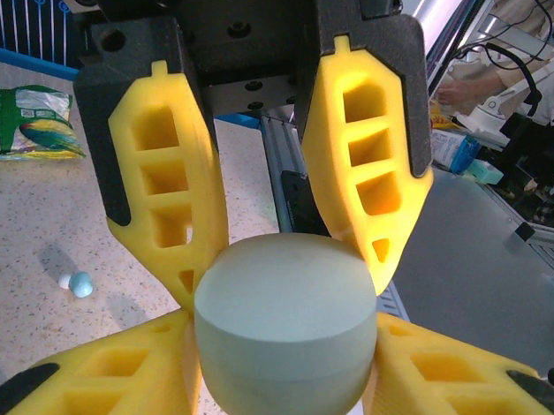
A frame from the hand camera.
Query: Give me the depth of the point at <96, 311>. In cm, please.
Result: 26.8 cm
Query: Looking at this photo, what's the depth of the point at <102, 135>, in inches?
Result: 3.1 in
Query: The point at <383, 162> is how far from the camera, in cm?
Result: 8.6 cm
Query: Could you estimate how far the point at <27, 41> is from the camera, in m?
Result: 0.573 m
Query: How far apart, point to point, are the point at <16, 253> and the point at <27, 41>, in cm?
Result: 47.9 cm
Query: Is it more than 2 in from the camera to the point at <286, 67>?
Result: yes
